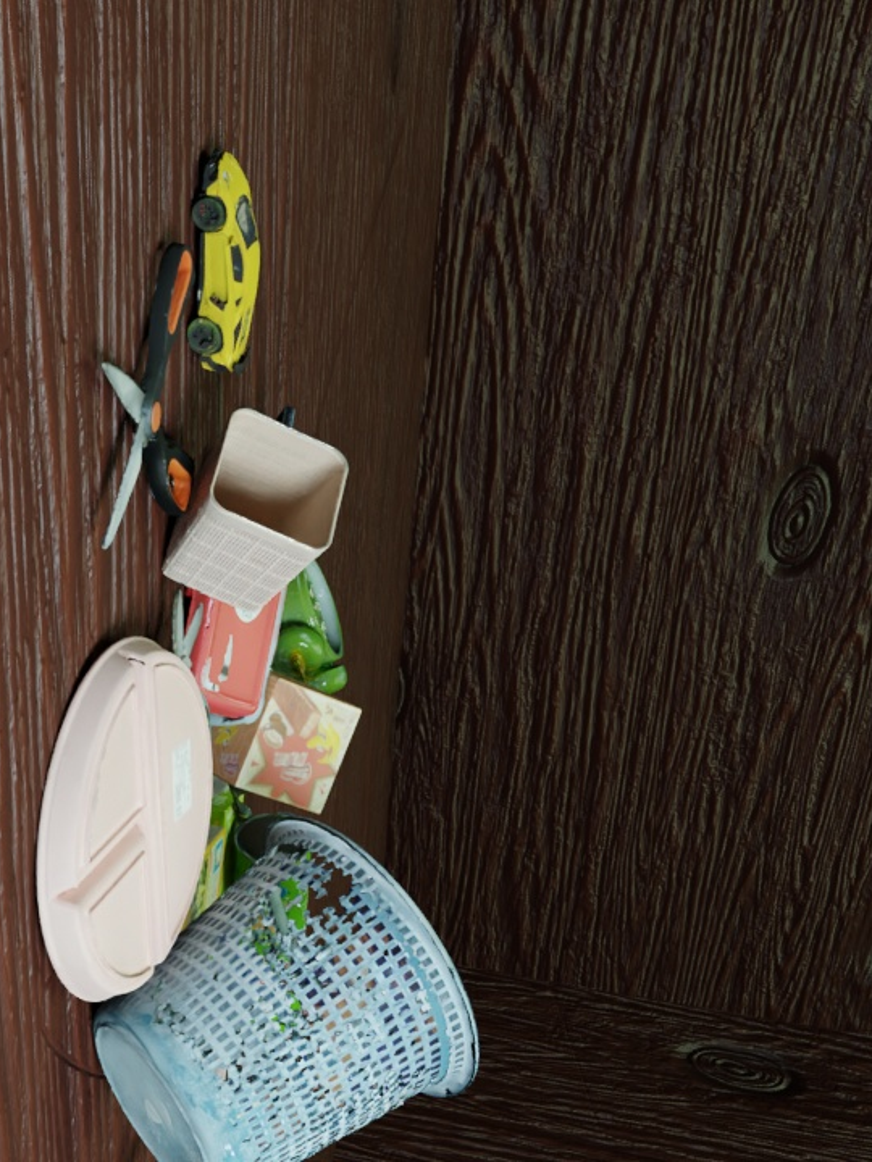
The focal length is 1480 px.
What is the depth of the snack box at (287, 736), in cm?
121.0
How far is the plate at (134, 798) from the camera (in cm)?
93.6
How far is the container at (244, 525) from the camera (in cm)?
103.0
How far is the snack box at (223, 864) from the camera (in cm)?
133.2
